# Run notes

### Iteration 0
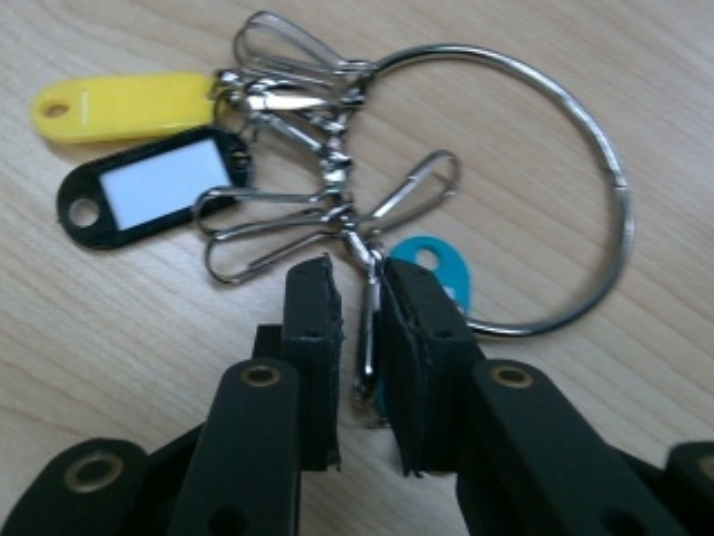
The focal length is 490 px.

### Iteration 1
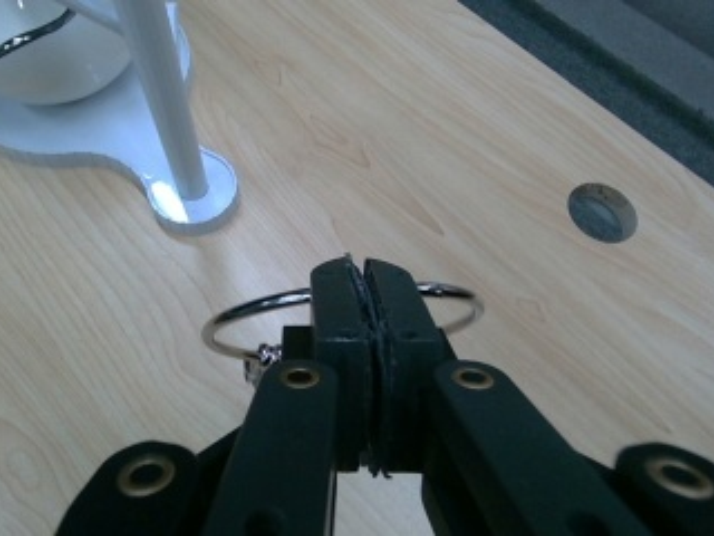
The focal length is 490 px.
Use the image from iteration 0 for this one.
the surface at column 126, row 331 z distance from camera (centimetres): 11
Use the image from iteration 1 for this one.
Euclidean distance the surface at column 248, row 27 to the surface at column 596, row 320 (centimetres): 34
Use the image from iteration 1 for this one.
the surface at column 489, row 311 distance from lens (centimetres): 31
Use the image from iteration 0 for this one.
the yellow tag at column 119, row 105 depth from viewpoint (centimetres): 12
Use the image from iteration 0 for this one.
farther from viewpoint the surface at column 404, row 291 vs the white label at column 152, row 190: white label at column 152, row 190
